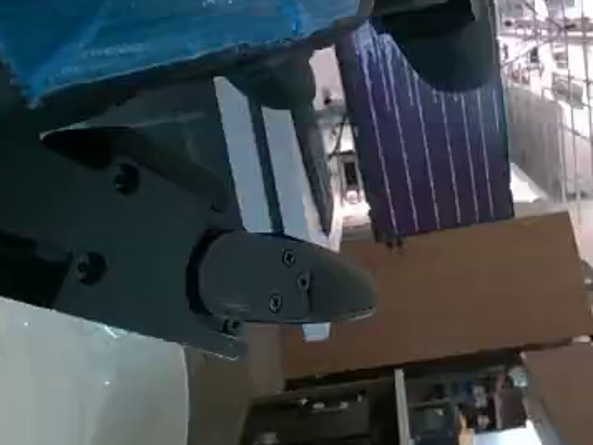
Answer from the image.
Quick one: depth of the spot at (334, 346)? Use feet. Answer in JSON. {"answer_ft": 9.6}
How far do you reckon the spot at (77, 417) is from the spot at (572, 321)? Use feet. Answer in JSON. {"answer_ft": 9.5}
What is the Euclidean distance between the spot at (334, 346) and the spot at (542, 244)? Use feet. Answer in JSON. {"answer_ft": 3.7}
